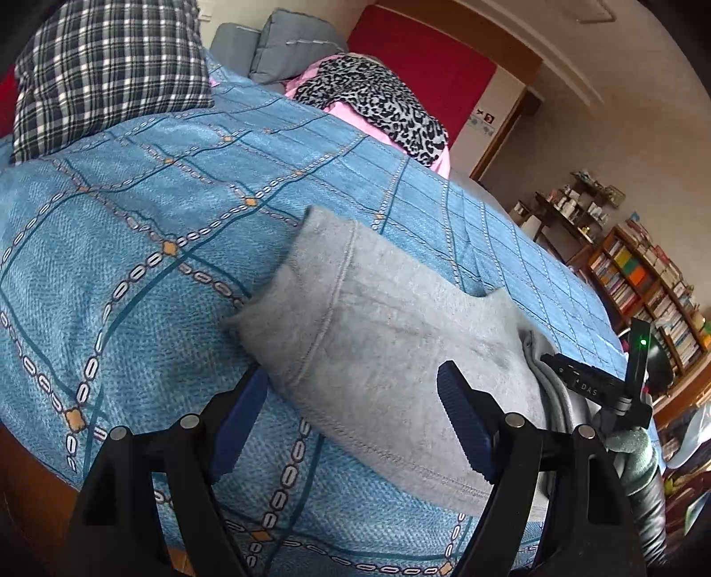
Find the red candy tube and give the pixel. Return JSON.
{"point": null}

How far from the camera would you say the blue checked bedspread located at (146, 213) is? Report lengths in centimeters. Return JSON.
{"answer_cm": 16.2}

